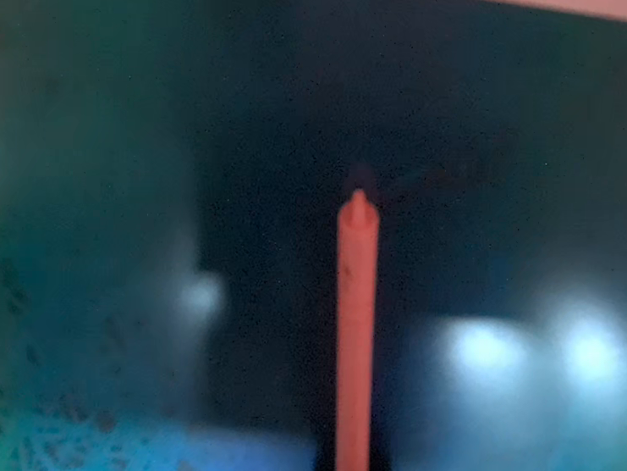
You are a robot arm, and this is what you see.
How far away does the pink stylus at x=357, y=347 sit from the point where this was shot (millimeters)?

The camera sees the pink stylus at x=357, y=347 at a depth of 83 mm.

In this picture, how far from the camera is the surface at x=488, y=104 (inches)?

The surface at x=488, y=104 appears at a camera distance of 2.7 in.

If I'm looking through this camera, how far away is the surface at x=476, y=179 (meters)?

Seen from the camera, the surface at x=476, y=179 lies at a depth of 0.072 m.

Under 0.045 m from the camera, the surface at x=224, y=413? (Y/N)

N

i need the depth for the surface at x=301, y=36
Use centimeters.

The distance between the lens and the surface at x=301, y=36 is 6.7 cm.

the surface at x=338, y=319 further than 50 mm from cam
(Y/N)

Y

